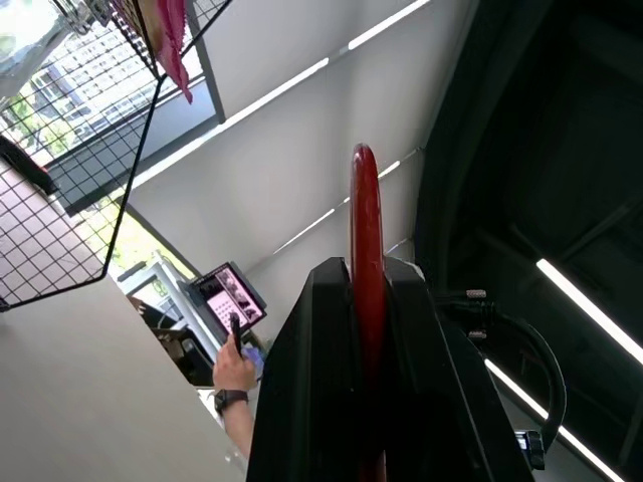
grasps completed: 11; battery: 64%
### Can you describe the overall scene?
The view is tilted, with a dark gripper in the foreground and a person's hand near a screen behind it. There is a black wire basket or rack at the upper left, with windows beyond it. Pale walls and a dark ceiling with bright strip lights fill much of the rest.

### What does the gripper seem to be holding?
It seems to be holding a long, glossy red object with a rounded tip.

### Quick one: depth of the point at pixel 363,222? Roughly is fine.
Maybe 79 millimetres.

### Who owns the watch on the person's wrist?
I can't tell who owns the watch from this photo.

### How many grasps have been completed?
11 grasps have been completed.

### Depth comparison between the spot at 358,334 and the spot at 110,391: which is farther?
The spot at 110,391, by depth.

